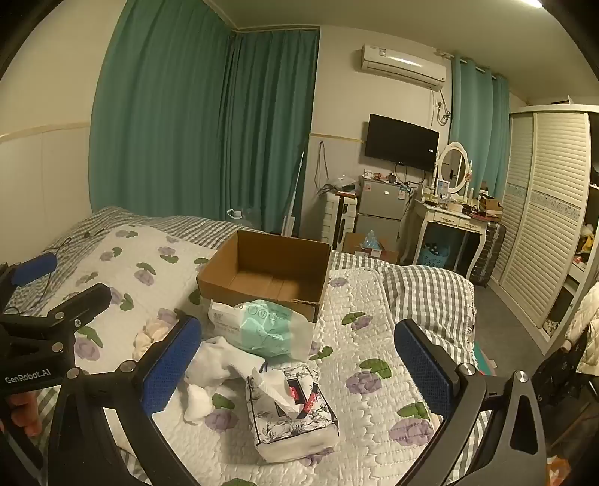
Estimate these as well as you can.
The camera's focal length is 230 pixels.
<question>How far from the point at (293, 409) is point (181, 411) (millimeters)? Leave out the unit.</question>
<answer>185</answer>
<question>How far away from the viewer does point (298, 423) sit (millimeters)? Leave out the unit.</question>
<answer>185</answer>
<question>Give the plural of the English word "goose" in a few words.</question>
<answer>Geese</answer>
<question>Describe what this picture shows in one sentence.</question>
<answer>A bedroom seen from a gripper's camera, with an open cardboard box, a tissue pack and other items on a floral quilt, and a wall-mounted TV, a dressing table and a wardrobe in the background.</answer>
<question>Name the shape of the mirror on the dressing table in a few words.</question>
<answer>Oval</answer>
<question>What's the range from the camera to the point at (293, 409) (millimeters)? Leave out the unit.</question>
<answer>188</answer>
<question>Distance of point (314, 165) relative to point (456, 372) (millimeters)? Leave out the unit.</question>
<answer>2281</answer>
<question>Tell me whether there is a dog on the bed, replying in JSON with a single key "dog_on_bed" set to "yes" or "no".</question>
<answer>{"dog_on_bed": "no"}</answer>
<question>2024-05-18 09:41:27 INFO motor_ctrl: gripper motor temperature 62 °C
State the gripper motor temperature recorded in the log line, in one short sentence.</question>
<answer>The gripper motor temperature was 62 °C.</answer>
